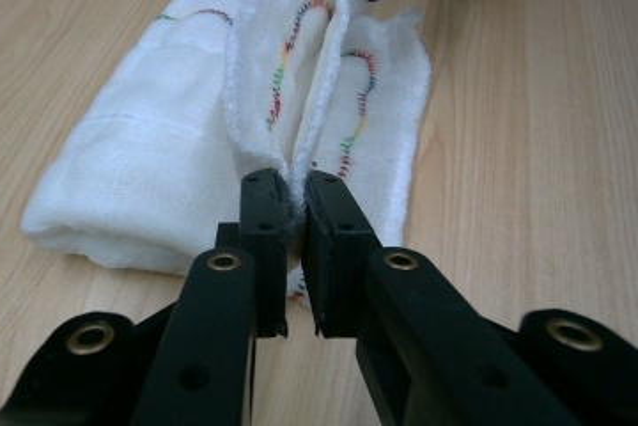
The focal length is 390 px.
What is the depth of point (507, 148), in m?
0.17
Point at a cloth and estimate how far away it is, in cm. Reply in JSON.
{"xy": [153, 160], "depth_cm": 13.9}
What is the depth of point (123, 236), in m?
0.14
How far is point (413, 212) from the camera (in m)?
0.15
